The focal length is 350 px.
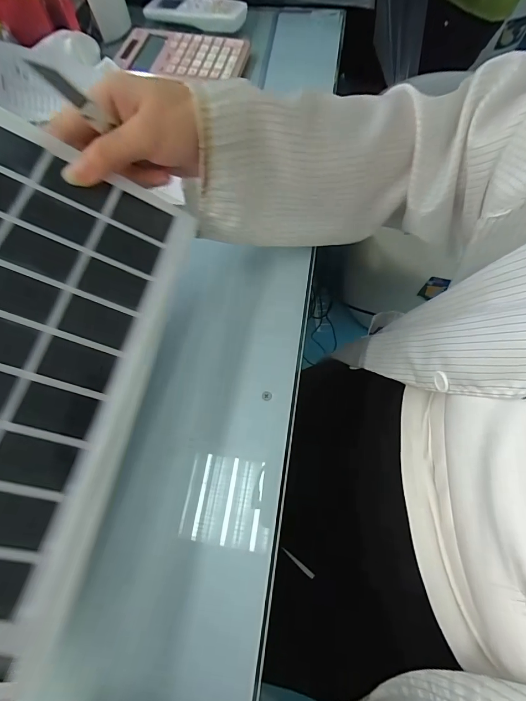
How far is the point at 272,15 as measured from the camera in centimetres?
55.0

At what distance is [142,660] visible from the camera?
214mm

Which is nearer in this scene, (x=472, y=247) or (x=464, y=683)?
(x=464, y=683)

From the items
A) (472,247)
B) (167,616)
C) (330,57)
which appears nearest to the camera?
(167,616)

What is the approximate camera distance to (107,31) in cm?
53.9

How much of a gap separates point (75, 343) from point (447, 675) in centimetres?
32.7

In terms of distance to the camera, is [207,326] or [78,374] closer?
[78,374]

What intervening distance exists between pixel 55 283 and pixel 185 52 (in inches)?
18.21

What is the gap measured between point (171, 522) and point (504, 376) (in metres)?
0.27

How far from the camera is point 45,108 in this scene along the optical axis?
1.536ft

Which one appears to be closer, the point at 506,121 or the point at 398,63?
the point at 506,121

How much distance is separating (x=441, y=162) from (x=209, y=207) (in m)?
0.20

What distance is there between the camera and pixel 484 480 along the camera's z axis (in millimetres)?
224

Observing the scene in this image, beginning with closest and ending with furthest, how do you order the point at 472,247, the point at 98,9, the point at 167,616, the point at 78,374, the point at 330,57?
1. the point at 78,374
2. the point at 167,616
3. the point at 472,247
4. the point at 98,9
5. the point at 330,57

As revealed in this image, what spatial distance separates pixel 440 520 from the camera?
0.943 ft

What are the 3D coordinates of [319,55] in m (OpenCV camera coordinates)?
(0.102, -0.537, 0.634)

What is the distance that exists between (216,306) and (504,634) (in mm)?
309

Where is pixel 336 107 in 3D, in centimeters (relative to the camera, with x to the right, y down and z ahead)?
(5.8, -19.4, 27.7)

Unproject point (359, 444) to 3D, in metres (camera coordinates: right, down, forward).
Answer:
(0.128, 0.125, 0.463)

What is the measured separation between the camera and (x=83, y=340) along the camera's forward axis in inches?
8.52

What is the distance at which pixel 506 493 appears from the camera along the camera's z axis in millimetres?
210

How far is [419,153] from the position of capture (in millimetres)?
294

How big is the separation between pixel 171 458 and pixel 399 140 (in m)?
0.33
